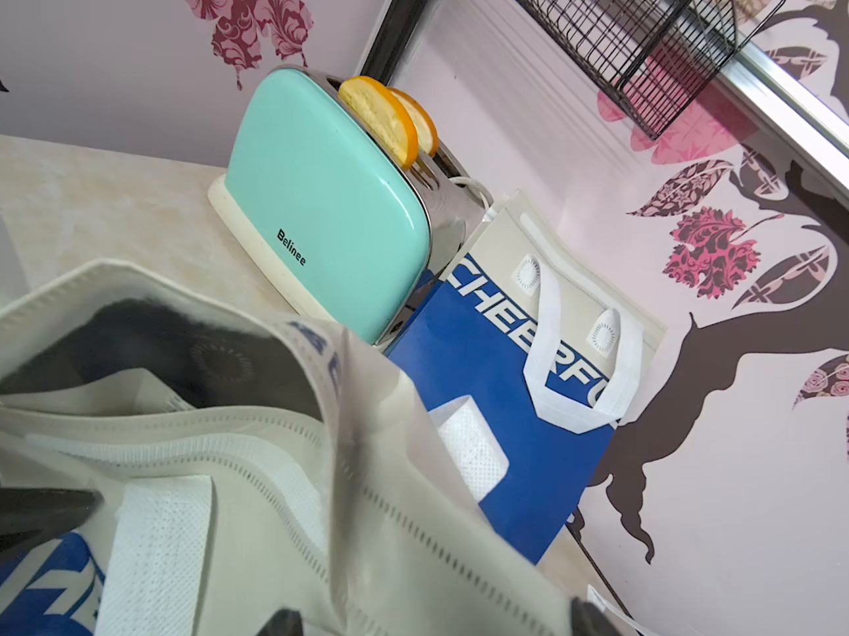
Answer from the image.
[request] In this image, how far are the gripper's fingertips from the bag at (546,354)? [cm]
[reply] 28.9 centimeters
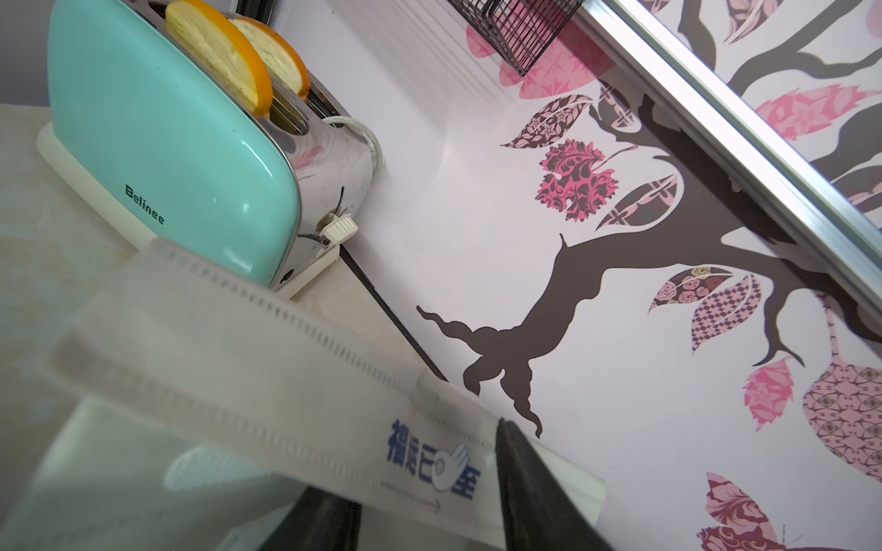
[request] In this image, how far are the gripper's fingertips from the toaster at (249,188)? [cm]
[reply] 23.9 centimeters
